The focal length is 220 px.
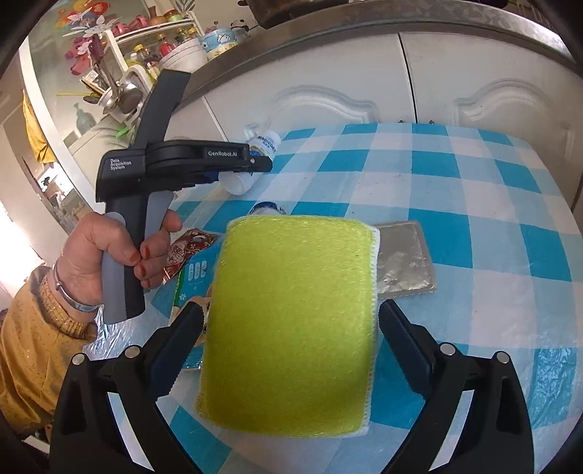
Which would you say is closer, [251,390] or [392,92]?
[251,390]

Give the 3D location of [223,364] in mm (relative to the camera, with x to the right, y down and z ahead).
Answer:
(-32, 57, 90)

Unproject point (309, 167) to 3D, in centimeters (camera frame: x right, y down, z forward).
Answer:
(2.1, -9.5, 27.8)

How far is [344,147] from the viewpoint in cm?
28.9

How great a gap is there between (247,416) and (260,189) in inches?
9.88

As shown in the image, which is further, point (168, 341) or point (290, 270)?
point (290, 270)

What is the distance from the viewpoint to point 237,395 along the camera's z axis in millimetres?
84

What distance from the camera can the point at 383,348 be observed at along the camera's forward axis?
115mm

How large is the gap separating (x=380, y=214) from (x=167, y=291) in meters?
0.227

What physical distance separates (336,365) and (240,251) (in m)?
0.072

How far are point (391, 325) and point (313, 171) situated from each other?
0.718 feet

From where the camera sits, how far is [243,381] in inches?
3.39

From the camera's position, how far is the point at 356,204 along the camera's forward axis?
8.05 inches

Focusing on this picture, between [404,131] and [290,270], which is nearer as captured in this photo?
[290,270]

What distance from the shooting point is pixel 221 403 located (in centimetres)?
8.3

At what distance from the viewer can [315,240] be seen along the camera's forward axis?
0.362 feet

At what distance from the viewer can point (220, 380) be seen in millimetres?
87

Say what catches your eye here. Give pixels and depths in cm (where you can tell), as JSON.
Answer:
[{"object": "red wrapper", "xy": [190, 244], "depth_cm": 22.2}, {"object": "yellow-green sponge", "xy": [291, 321], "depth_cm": 9.5}, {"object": "silver foil pack", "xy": [406, 261], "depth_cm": 13.7}, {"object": "checked worktop", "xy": [491, 218]}, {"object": "green-and-white packet", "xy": [192, 276], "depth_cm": 19.0}]
